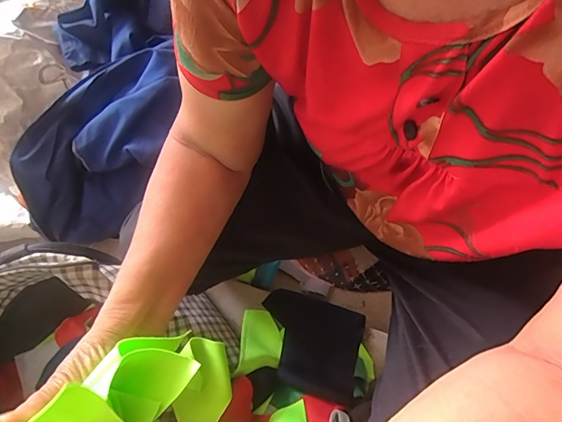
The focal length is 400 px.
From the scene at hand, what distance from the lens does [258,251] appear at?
44.8 centimetres

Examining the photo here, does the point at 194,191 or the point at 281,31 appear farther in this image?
the point at 194,191

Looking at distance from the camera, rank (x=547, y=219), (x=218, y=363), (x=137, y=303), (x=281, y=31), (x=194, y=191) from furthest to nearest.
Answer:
(x=218, y=363), (x=194, y=191), (x=137, y=303), (x=281, y=31), (x=547, y=219)

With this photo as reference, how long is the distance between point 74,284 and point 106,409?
31.1 centimetres

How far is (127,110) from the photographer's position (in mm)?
618

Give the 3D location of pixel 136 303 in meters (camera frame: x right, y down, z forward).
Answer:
(-0.122, 0.077, 0.332)

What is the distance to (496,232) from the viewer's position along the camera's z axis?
25.8 cm

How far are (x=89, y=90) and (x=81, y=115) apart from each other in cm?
4.3

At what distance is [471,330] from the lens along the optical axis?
0.963ft

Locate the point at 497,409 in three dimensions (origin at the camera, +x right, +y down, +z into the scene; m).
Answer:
(0.103, 0.095, 0.193)

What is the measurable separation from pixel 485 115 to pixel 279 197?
0.865ft

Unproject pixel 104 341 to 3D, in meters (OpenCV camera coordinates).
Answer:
(-0.138, 0.101, 0.307)

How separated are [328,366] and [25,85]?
0.671 metres

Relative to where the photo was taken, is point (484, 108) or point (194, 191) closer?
point (484, 108)

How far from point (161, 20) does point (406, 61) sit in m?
0.697

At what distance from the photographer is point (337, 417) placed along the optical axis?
1.761 feet

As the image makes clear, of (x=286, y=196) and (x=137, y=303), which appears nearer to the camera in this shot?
(x=137, y=303)

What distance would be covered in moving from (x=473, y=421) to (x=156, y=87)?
0.586 m

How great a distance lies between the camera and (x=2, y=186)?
0.646 m

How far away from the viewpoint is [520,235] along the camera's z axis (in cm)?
23.5

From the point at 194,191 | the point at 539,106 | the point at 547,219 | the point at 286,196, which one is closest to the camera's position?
the point at 539,106

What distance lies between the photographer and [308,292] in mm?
795

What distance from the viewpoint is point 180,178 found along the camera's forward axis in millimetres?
371
